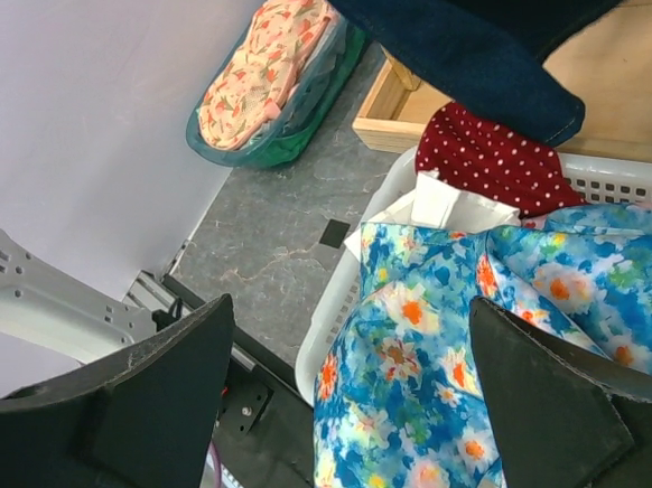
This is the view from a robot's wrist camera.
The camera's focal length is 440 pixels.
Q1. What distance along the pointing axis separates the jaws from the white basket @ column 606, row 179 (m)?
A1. 0.169 m

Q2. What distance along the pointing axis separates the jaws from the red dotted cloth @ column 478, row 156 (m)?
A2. 0.197 m

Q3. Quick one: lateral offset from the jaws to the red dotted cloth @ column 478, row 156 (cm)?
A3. Right by 10.0 cm

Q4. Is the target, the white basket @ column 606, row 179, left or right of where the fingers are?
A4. Right

